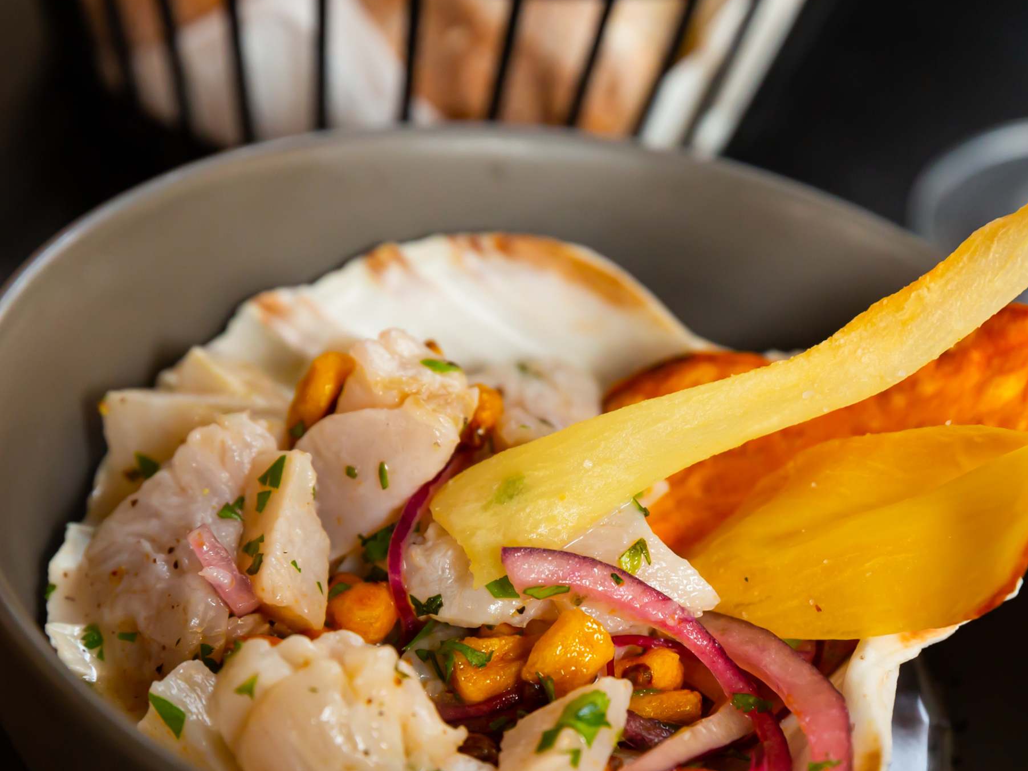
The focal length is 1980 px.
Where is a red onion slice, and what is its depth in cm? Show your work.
Position in the image: (663, 620)
Edge pixels: (508, 546), (788, 753)
Size in the image = √((788 − 508)² + (753 − 546)²) = 348 px
Actual size ≈ 4.9 cm
Distance from the camera = focal length × actual size / size in the image = 1980 × 4.9 / 348 = 27.9 cm
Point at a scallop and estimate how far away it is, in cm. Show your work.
Position in the image: (164, 561)
Edge pixels: (112, 685), (230, 414)
Size in the image = √((230 − 112)² + (685 − 414)²) = 296 px
Actual size ≈ 4.3 cm
Distance from the camera = focal length × actual size / size in the image = 1980 × 4.3 / 296 = 28.8 cm
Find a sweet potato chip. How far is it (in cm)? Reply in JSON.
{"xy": [787, 386], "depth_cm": 28.1}
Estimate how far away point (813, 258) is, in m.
0.35
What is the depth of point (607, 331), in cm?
34.5
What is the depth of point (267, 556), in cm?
27.7
